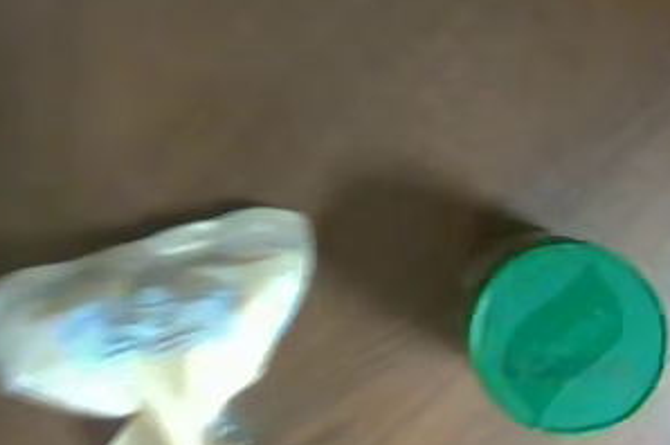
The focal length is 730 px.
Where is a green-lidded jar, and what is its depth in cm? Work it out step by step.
Pixel: (563, 333)
Edges: (509, 260), (627, 416)
Size in the image = sqrt((627 - 509)^2 + (416 - 260)^2) = 196 px
Actual size: about 6.5 cm
Depth = focal length * actual size / size in the image = 730 * 6.5 / 196 = 24.2 cm
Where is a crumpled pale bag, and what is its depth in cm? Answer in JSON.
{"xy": [180, 374], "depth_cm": 26.3}
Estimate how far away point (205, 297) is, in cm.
28.5
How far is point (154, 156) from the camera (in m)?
0.339
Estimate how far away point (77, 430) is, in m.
0.344
